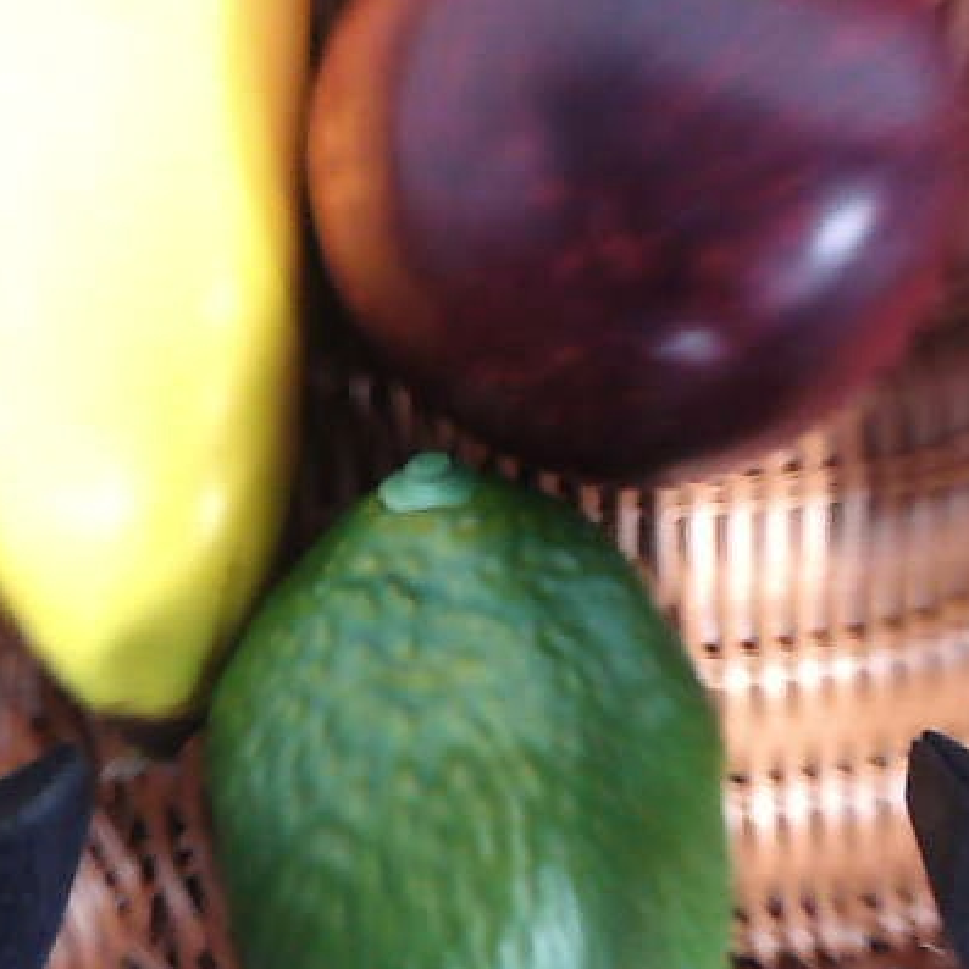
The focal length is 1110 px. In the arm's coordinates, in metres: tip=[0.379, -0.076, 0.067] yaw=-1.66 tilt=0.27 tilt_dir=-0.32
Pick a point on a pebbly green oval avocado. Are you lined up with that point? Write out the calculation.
Pebbly green oval avocado: at (467, 782)
Where the gripper would land: (512, 770)
Error right in the picture ≈ -0.006 m
Error up in the picture ≈ 0.006 m
Picture right, in the arm's axes = (cos(yaw), sin(yaw)) = (cos(-1.66), sin(-1.66)) = (-0.089, -0.996)
Picture up, in the arm's axes = (-sin(yaw), cos(yaw)) = (0.996, -0.089)
Move = error right * picture right + error up * picture up = -0.006 * (-0.089, -0.996) + 0.006 * (0.996, -0.089) = (0.007, 0.005) m
Target = tip + move = (0.379, -0.076) + (0.007, 0.005) = (0.386, -0.071) m
Distance to move = sqrt(0.007^2 + 0.005^2) = 0.009 m
Lined up (within 0.02 m)? 0.009 < 0.02, so yes
